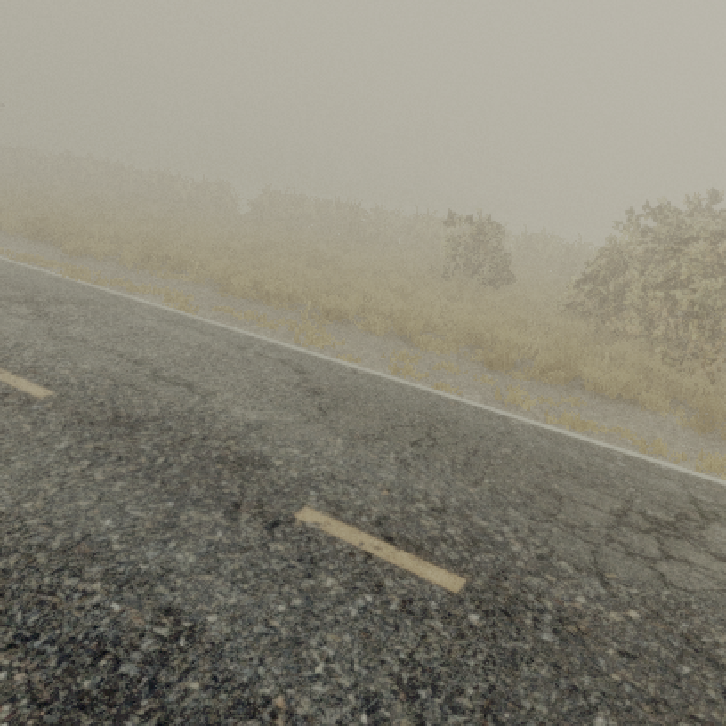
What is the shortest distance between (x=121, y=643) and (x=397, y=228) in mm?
23842

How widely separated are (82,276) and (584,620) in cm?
1160

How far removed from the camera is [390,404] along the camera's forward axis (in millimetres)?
7563

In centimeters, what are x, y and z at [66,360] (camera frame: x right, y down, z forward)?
(-369, -10, 787)

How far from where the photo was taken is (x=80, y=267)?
44.2 feet

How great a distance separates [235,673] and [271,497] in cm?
175

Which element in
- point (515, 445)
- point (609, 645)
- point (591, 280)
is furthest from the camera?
point (591, 280)

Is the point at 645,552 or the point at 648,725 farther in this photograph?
the point at 645,552

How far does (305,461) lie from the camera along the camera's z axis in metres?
5.91

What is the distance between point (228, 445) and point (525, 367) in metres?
6.07

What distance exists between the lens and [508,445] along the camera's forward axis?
6716 millimetres

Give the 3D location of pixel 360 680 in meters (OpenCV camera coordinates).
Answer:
(0.02, 1.82, 3.61)

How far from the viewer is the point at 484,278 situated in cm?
1684

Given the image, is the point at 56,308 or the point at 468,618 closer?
the point at 468,618

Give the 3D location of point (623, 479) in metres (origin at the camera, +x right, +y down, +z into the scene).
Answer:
(2.90, 1.28, 6.18)

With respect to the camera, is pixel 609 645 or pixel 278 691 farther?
pixel 609 645

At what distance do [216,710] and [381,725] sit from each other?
884 millimetres

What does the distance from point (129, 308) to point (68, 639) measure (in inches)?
300

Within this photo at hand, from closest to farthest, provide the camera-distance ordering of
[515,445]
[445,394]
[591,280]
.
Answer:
1. [515,445]
2. [445,394]
3. [591,280]
